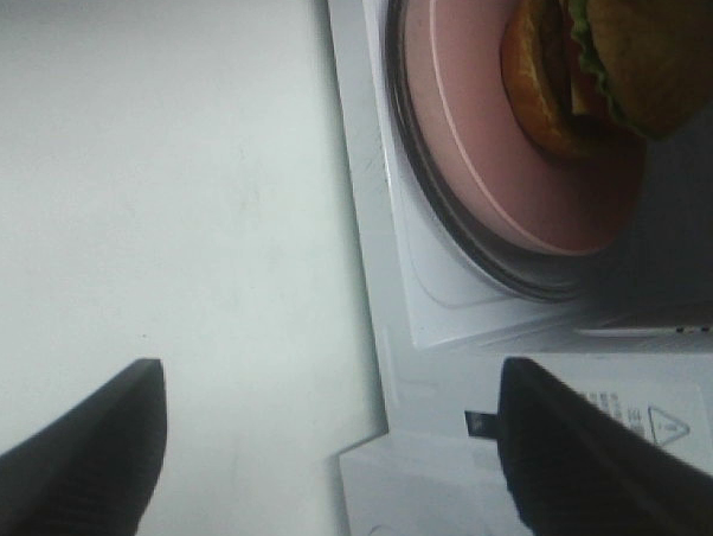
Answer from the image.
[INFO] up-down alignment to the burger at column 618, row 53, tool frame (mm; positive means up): +55
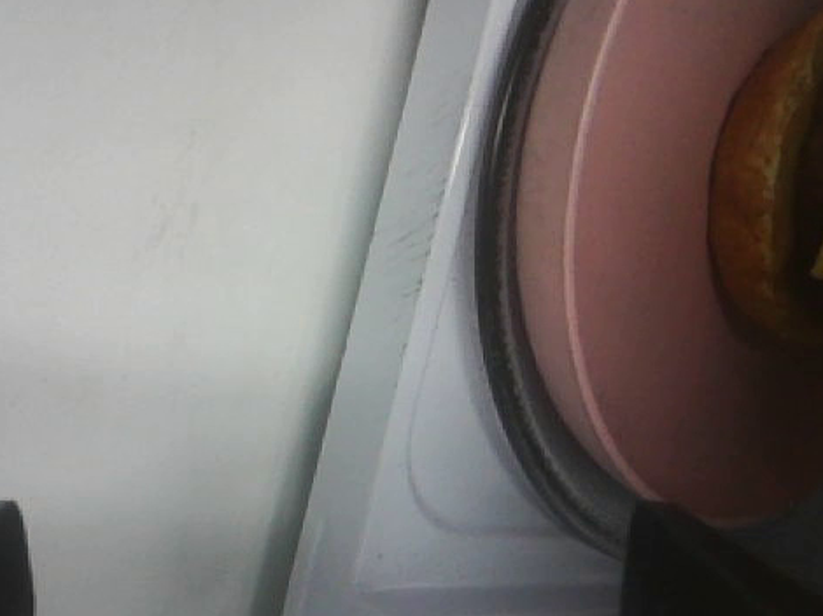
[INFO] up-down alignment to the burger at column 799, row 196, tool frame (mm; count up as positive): +17
